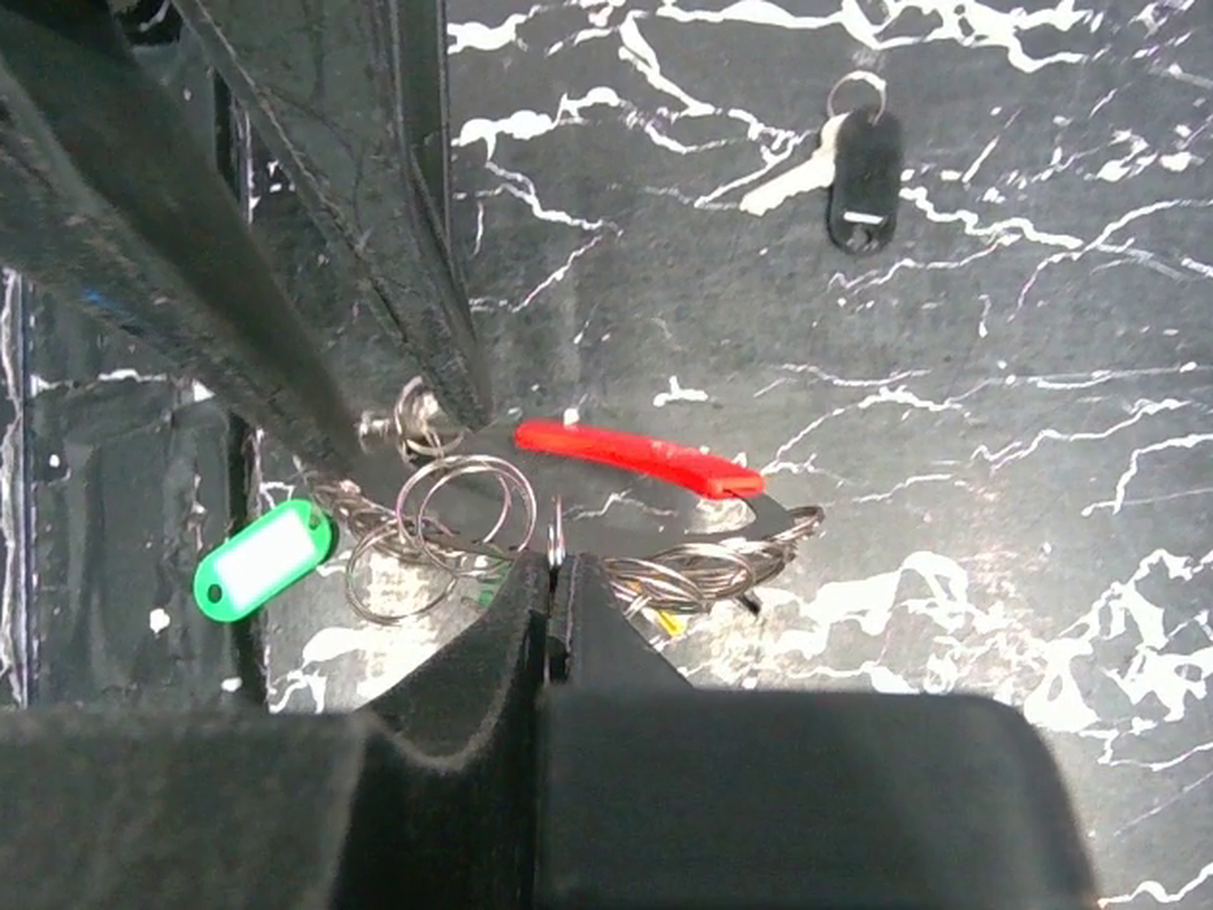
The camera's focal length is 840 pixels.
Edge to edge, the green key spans 2.2cm.
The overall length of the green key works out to 4.9cm.
